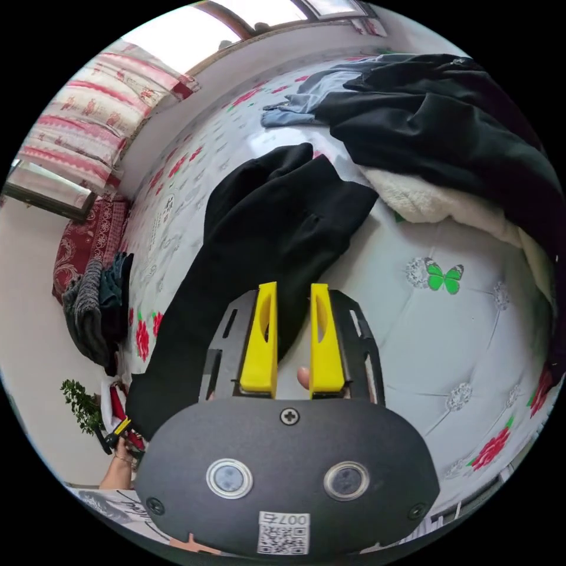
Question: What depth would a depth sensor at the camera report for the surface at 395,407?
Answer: 135 mm.

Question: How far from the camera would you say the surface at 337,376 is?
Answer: 63 mm.

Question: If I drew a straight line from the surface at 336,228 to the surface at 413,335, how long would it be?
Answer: 146 mm.

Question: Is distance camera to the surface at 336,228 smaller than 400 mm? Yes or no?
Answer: Yes.

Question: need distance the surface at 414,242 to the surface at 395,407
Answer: 195 mm.

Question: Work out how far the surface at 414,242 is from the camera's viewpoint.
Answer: 160 mm.

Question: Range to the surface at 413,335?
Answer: 146 mm.

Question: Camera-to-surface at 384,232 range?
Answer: 179 mm.

